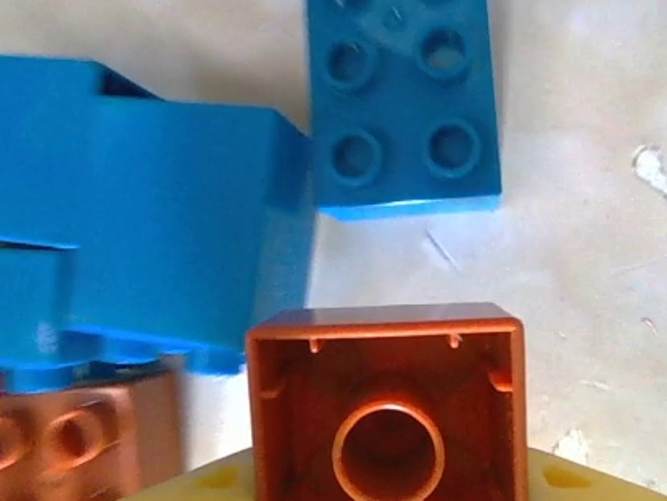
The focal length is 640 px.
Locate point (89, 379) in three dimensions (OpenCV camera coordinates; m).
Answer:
(-0.045, 0.024, 0.119)

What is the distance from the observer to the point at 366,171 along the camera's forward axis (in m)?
0.105

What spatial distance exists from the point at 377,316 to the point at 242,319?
0.027 m

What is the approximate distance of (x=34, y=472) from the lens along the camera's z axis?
11.7cm

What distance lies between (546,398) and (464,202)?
0.135 feet

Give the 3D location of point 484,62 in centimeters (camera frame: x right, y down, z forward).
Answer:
(2.5, -3.1, 10.3)

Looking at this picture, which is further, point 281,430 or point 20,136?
point 20,136

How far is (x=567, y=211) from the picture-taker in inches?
4.63

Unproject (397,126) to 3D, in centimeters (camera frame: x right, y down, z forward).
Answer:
(1.1, -2.1, 10.5)

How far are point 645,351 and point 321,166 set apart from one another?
0.068 meters

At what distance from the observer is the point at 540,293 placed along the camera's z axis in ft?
0.387

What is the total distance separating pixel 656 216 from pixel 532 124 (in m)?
0.029

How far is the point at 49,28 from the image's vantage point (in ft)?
0.479

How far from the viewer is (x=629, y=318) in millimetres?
114

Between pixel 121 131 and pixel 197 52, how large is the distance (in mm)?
40

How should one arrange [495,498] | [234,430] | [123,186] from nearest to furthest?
[495,498], [123,186], [234,430]

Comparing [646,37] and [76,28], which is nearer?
[646,37]

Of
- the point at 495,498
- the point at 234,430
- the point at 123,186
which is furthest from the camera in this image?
the point at 234,430

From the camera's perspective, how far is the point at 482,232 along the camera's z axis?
0.397 feet

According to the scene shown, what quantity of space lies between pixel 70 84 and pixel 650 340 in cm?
11.1

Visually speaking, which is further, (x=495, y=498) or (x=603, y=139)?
(x=603, y=139)

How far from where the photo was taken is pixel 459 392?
0.278ft

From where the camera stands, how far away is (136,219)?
10.3 centimetres
